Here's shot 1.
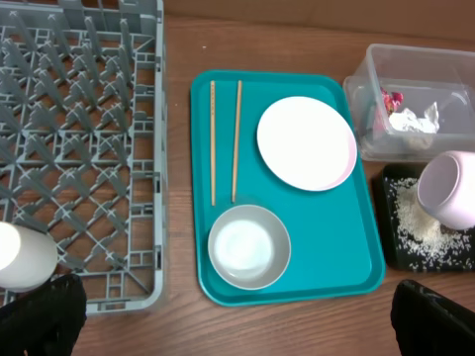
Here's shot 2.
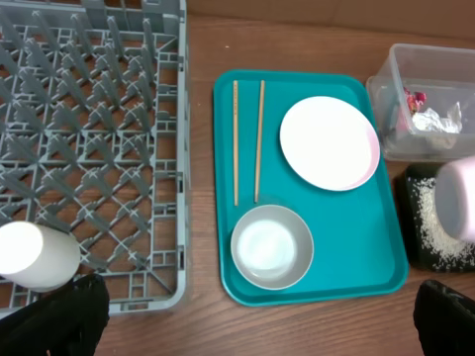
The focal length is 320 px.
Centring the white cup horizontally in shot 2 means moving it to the right.
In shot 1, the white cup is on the right.
